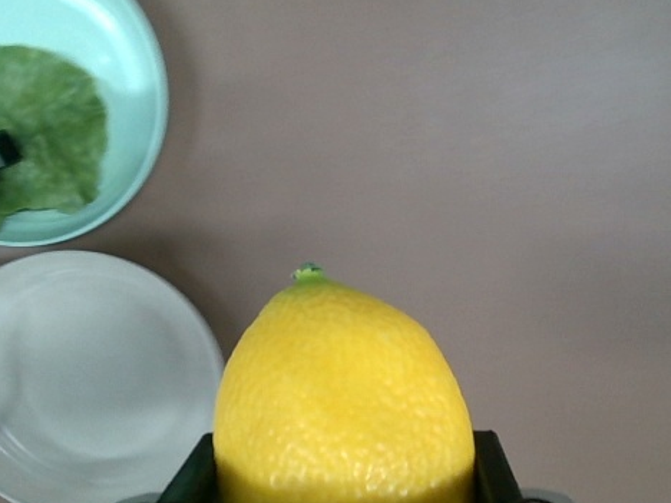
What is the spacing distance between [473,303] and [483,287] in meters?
0.013

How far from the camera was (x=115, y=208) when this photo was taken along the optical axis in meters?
0.370

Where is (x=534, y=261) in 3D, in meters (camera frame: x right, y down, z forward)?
(0.138, 0.007, 0.375)

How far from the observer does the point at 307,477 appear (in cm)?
12.0

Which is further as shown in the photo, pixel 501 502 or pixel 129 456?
pixel 129 456

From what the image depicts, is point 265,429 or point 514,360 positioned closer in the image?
point 265,429

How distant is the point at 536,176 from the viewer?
367mm

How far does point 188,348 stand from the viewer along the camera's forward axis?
380mm

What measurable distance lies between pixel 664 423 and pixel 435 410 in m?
0.349

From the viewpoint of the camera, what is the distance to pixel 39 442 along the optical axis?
1.321ft

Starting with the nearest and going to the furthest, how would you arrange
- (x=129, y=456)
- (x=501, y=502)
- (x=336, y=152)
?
1. (x=501, y=502)
2. (x=336, y=152)
3. (x=129, y=456)

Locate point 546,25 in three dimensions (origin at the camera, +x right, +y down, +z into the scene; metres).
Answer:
(0.140, -0.150, 0.353)

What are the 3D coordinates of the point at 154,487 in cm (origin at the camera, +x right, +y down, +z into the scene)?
(-12.4, 16.4, 39.5)

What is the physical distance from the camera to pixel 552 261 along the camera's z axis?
37.4 centimetres

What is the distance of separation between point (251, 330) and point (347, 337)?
28 millimetres

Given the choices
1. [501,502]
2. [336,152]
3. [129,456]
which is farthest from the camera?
[129,456]

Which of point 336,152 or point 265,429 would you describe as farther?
point 336,152

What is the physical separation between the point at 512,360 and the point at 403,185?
147 millimetres

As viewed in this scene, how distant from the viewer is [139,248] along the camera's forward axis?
387 mm

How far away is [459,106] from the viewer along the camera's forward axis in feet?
1.193

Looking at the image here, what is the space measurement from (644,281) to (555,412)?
0.371 ft

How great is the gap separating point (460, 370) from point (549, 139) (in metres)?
0.172

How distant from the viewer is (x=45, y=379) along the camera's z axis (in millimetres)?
398
